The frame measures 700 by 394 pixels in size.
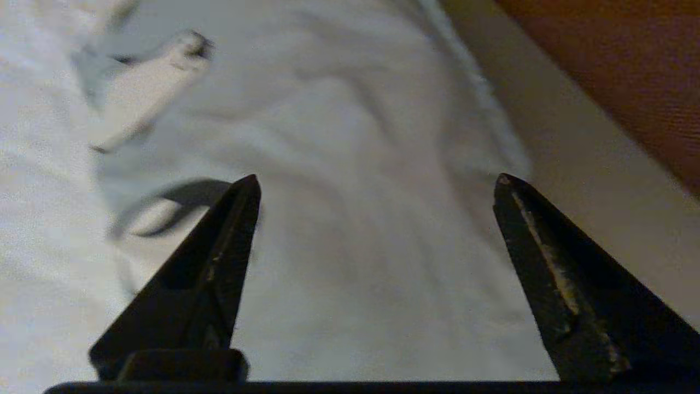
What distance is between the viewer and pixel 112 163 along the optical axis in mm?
258

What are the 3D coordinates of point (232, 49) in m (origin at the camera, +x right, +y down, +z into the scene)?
(-0.081, -0.101, 0.238)

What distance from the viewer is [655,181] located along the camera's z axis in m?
0.247

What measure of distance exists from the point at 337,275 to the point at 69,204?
1.219ft

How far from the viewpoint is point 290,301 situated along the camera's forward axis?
7.17 inches

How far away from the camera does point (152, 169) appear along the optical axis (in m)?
0.233

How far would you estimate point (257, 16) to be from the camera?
0.808ft

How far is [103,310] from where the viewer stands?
0.345 metres

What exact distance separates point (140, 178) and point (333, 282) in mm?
155

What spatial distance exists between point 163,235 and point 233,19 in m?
0.156

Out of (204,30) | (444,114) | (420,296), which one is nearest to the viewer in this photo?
(420,296)

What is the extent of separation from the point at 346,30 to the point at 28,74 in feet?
1.570

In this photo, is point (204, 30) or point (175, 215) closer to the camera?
point (175, 215)

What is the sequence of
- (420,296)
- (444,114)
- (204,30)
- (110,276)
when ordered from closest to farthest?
(420,296)
(444,114)
(204,30)
(110,276)

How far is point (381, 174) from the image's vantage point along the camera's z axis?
0.189 m

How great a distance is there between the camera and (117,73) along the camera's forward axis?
28.1cm

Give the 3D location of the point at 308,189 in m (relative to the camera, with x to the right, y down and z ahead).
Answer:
(-0.024, -0.005, 0.194)

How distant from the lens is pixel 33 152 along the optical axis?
1.372 ft

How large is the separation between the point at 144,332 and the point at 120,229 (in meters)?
0.210

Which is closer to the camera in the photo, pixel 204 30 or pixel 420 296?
pixel 420 296

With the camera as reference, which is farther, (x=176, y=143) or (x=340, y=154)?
(x=176, y=143)

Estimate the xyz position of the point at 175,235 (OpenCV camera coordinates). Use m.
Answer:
(-0.107, 0.021, 0.213)

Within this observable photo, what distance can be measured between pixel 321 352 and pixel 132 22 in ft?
0.979
